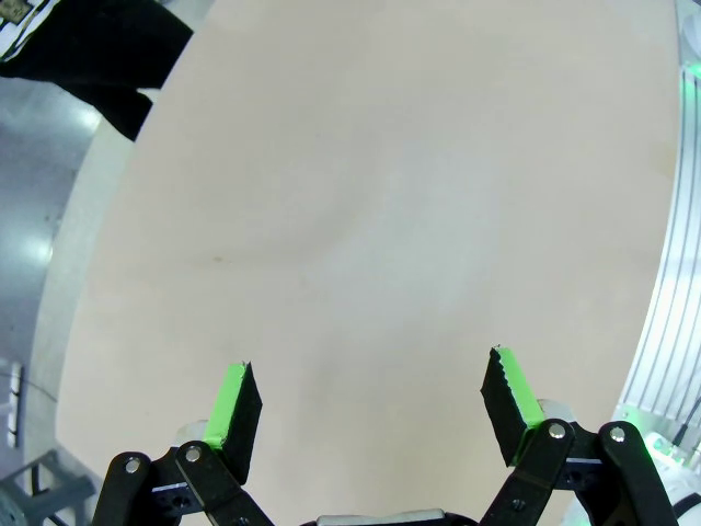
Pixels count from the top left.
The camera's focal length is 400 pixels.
Q1. depth check: the spot at (160, 319) beyond the spot at (76, 249)?
A: Yes B: No
A1. B

Q2. Length of the straight line joining the spot at (405, 487) and the spot at (643, 262)?
A: 32.9 centimetres B: 56.2 centimetres C: 95.9 centimetres D: 19.3 centimetres
A2. A

Q3. Report the depth value at the spot at (405, 487).
A: 34.2 centimetres B: 71.7 centimetres C: 150.6 centimetres D: 16.3 centimetres
A3. A

Q4. Depth of the spot at (414, 387) from the viewer?
A: 57.2 centimetres B: 151.6 centimetres C: 35.1 centimetres D: 93.1 centimetres
A4. C

Q5. Give me the range from the camera to the spot at (352, 105).
A: 58.2 centimetres B: 38.5 centimetres
A5. B

Q6. how far away is the spot at (643, 262) from the camera in this shot
A: 15.8 centimetres B: 33.0 centimetres
A6. B

Q7. What distance separates the spot at (205, 407) from the spot at (352, 105)?
A: 73.4 centimetres B: 107.1 centimetres C: 50.3 centimetres D: 34.5 centimetres
A7. D

Q8. What is the direct line distance between the spot at (76, 249) and the spot at (160, 319)?
A: 88.2 centimetres B: 144.7 centimetres
A8. B

